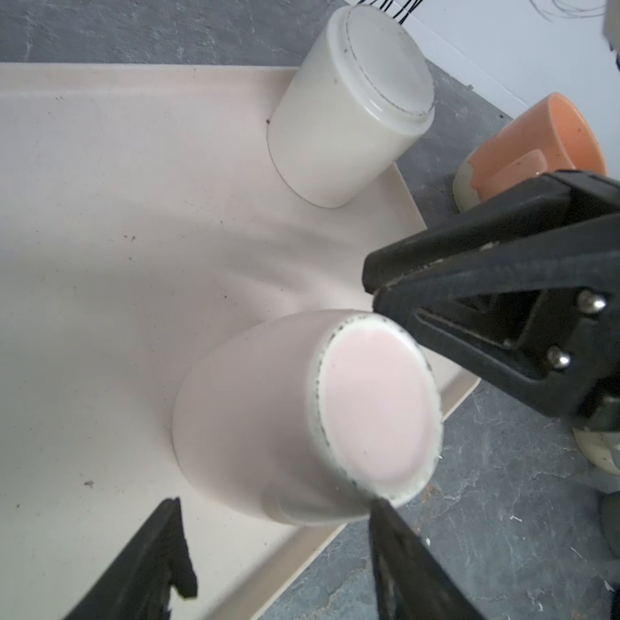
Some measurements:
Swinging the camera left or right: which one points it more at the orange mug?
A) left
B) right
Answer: B
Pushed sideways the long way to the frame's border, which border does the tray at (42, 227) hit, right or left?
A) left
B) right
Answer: B
